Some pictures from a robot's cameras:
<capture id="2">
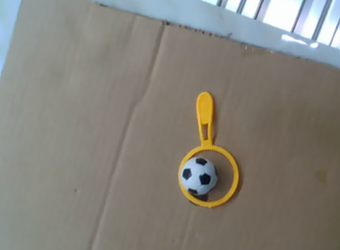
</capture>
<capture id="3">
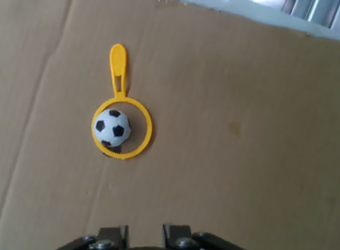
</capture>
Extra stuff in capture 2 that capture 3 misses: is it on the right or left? Left
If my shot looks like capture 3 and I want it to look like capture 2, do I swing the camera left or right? Left
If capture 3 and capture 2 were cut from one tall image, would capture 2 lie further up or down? Up
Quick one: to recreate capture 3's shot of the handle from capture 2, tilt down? Yes
